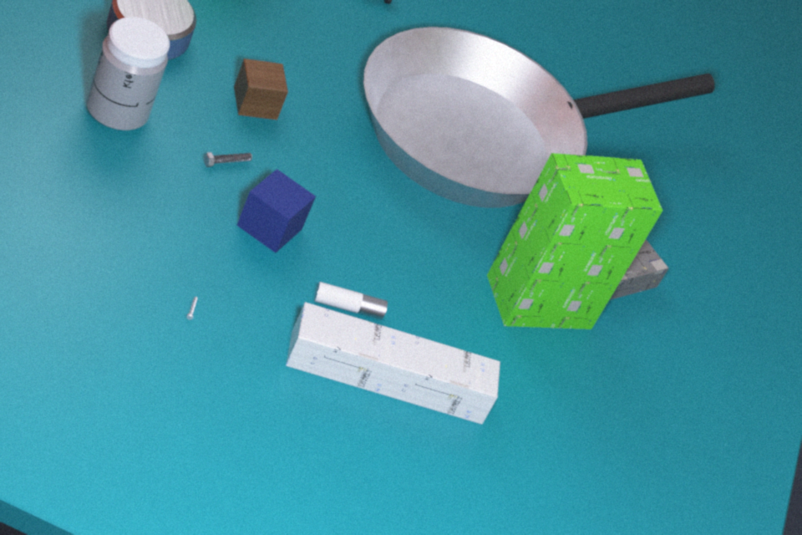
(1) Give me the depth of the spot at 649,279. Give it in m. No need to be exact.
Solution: 1.9 metres
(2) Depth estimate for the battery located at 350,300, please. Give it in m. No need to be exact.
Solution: 1.8 metres
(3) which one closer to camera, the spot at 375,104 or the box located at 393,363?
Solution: The box located at 393,363
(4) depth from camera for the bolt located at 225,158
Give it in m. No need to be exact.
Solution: 1.9 metres
